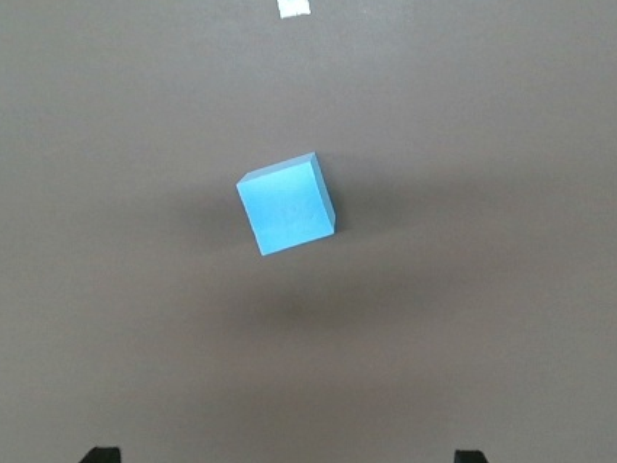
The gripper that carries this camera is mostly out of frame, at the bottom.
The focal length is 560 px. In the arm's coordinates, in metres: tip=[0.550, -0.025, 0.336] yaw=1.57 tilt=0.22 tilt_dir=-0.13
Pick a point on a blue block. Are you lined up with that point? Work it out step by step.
Blue block: pixel (283, 195)
Going straight down, the gripper lands at: (321, 216)
Offset right in the image ≈ -0.029 m
Offset up in the image ≈ 0.018 m
Image right, in the arm's axes = (cos(yaw), sin(yaw)) = (cos(1.57), sin(1.57)) = (0.001, 1.000)
Image up, in the arm's axes = (-sin(yaw), cos(yaw)) = (-1.000, 0.001)
Move = offset right × image right + offset up × image up = -0.029 × (0.001, 1.000) + 0.018 × (-1.000, 0.001) = (-0.018, -0.029) m
New position = tip + move = (0.550, -0.025) + (-0.018, -0.029) = (0.532, -0.054) m
Distance to move = √((-0.018)² + (-0.029)²) = 0.034 m
Lined up (within 0.02 m)? 0.034 ≥ 0.02, so no
